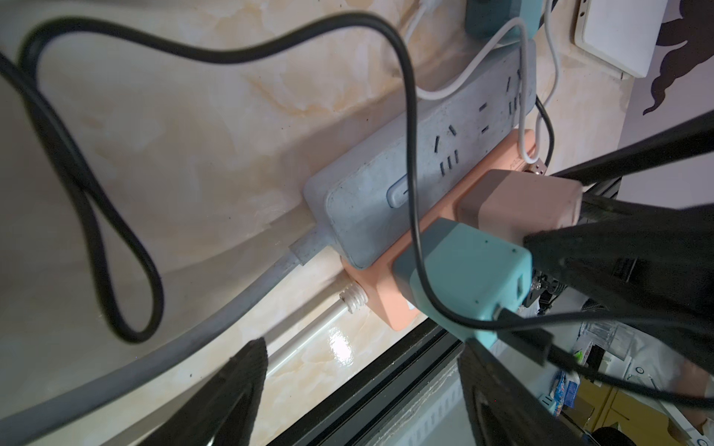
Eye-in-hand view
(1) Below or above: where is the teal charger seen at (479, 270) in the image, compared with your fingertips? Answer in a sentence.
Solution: In the image, the teal charger seen at (479, 270) is above the fingertips.
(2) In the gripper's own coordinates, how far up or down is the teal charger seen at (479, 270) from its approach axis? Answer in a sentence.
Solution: For the arm to point straight at the teal charger seen at (479, 270), its up/down shift in the gripper frame is 2.5 cm up.
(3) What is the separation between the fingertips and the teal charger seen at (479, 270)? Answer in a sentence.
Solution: From the end effector fingertips to the teal charger seen at (479, 270) it is 5.7 cm.
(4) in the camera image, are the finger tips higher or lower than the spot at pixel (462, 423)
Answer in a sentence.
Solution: The finger tips are higher in the camera image.
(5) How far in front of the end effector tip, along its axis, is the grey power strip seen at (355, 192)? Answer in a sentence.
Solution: Ignoring sideways offset, the grey power strip seen at (355, 192) is ahead of the fingertips along the gripper's pointing direction by 3.4 cm.
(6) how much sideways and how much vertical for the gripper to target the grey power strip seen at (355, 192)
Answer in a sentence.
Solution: Depth aside, aligning with the grey power strip seen at (355, 192) needs a move of 0.1 cm to the left and 5.0 cm up.
